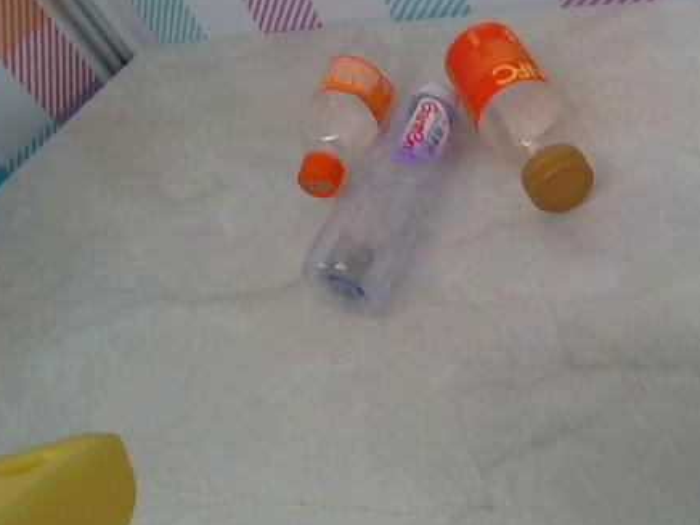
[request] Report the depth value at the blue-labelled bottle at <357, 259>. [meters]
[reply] 0.357
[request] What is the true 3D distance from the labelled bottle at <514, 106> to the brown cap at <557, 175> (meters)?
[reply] 0.067
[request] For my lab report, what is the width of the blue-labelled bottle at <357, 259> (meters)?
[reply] 0.050
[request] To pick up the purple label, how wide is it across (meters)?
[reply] 0.028
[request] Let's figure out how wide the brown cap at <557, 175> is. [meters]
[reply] 0.040
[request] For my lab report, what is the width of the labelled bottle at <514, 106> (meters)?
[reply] 0.057
